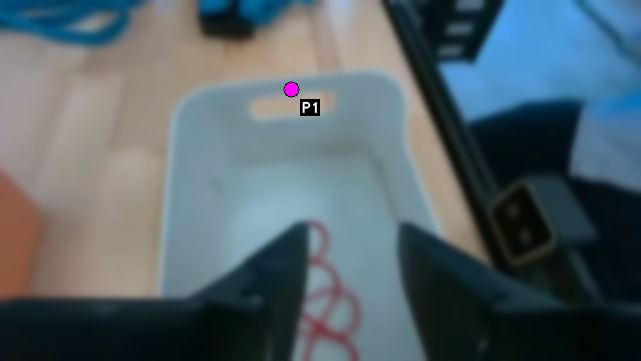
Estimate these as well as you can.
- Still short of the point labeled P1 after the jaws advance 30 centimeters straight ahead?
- no
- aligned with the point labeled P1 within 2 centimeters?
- no
